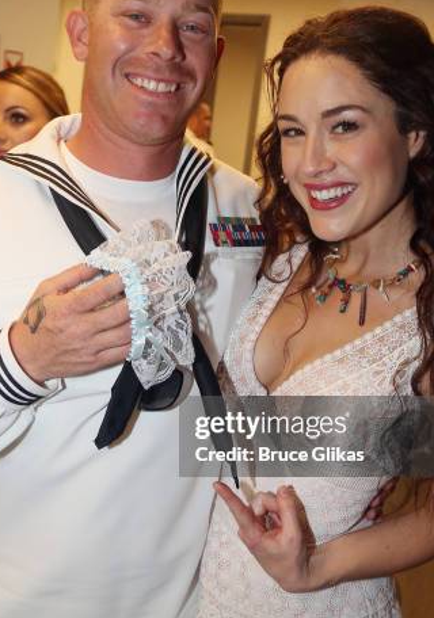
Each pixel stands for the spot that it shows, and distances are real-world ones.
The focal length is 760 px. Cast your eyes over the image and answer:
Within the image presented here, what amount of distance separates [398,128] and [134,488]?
0.91 m

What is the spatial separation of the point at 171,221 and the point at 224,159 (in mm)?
6918

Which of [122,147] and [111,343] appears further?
[122,147]

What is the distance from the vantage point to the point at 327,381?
154 cm

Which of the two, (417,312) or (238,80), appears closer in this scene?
(417,312)

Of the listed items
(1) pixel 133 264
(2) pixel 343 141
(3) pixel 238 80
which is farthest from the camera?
(3) pixel 238 80

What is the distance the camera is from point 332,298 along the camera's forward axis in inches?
67.3

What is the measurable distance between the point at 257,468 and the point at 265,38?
20.4 ft

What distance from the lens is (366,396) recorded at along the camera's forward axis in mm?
1502

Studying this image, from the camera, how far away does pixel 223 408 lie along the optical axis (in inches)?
58.8

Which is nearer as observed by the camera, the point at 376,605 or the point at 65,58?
the point at 376,605

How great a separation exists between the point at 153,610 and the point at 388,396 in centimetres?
67

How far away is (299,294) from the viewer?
176 centimetres

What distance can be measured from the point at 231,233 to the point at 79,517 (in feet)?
2.26

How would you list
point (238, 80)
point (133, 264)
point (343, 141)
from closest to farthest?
1. point (133, 264)
2. point (343, 141)
3. point (238, 80)

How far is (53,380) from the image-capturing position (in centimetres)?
136

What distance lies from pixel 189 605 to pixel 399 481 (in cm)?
53

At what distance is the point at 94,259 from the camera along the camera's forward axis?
121 cm

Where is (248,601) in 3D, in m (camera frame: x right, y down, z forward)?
(0.06, 0.59, 1.55)

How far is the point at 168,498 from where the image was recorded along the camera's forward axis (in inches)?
62.0

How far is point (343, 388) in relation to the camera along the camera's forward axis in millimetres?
1518

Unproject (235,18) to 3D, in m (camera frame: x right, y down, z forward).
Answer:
(0.17, -2.77, 7.21)

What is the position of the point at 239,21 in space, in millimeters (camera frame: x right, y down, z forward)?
(215, -2761, 7264)
